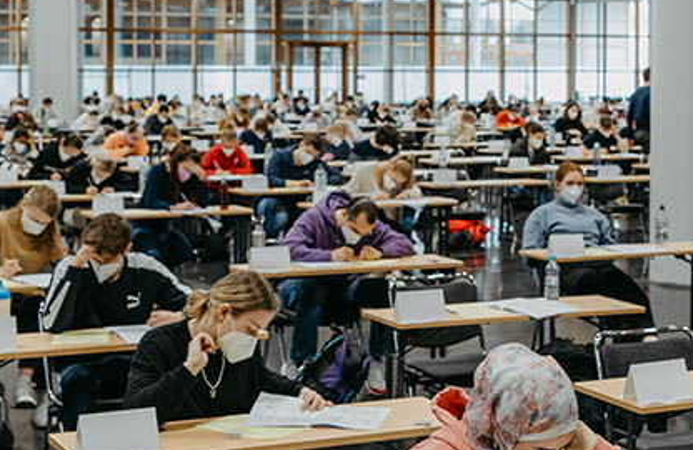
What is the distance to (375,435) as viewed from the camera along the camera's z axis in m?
5.02

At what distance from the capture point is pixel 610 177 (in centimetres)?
1596

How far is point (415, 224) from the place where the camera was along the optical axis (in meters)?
13.8

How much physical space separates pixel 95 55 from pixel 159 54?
1317 mm

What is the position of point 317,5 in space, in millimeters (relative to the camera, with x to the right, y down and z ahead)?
(-629, -4773, 34627)

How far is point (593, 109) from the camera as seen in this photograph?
28.7m

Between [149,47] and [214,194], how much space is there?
17705mm

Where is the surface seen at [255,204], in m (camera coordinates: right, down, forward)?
(-0.88, -0.20, 15.44)

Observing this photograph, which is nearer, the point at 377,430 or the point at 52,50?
the point at 377,430

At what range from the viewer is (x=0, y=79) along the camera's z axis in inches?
1340

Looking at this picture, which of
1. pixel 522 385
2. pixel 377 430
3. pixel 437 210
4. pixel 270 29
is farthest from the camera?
pixel 270 29

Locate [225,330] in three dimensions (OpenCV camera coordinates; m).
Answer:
(-0.41, 0.36, 5.35)

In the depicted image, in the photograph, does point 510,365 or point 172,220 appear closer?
point 510,365

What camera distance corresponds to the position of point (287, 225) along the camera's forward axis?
47.2 feet

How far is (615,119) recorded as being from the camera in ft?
81.1

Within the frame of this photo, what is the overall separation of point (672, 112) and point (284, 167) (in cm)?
379

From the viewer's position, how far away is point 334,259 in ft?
30.8

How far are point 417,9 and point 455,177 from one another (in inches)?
798

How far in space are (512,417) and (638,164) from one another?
15129 mm

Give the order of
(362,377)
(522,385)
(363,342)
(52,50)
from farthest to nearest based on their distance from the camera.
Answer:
(52,50)
(363,342)
(362,377)
(522,385)

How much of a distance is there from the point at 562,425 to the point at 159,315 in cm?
338

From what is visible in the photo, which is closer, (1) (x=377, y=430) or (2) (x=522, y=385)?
(2) (x=522, y=385)

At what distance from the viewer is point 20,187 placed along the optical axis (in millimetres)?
14876
